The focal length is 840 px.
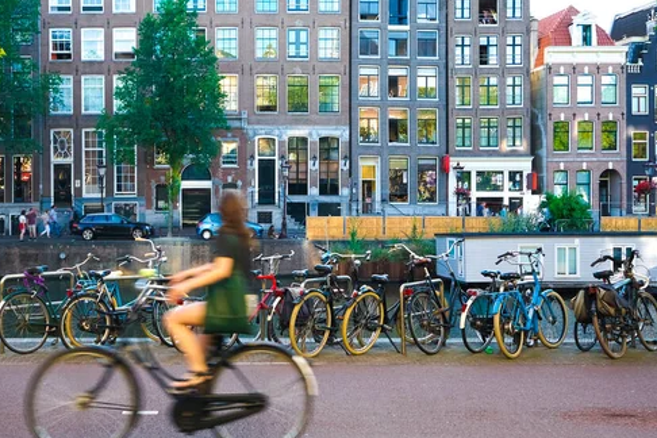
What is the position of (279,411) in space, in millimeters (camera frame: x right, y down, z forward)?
(-313, 1223, 5340)

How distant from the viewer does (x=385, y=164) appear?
4242 cm

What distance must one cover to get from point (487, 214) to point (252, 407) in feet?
115

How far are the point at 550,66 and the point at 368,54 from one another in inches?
374

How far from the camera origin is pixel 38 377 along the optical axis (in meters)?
5.14

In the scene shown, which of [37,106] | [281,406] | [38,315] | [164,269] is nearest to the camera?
[281,406]

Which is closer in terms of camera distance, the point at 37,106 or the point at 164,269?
the point at 164,269

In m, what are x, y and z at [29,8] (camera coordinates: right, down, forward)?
(-13.76, -9.66, 38.62)

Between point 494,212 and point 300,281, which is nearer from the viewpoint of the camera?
point 300,281

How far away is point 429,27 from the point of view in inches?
1675

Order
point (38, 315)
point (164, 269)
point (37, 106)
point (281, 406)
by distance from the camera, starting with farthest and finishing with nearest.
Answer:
point (37, 106), point (164, 269), point (38, 315), point (281, 406)

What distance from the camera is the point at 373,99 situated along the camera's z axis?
140 feet

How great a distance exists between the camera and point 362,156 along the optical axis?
139ft

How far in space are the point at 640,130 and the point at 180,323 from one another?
139ft

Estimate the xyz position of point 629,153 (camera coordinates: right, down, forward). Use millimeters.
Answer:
(15565, -3393, 43464)

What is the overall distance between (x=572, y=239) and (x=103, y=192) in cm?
2455

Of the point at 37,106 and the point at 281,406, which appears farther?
the point at 37,106

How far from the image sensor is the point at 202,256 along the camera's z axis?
105 ft

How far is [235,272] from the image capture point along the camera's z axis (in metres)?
5.20

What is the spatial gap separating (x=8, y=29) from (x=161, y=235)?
37.3 feet

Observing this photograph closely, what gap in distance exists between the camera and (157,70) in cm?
3662

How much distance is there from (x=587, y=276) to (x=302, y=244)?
38.3ft

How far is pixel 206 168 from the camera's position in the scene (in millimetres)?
40627
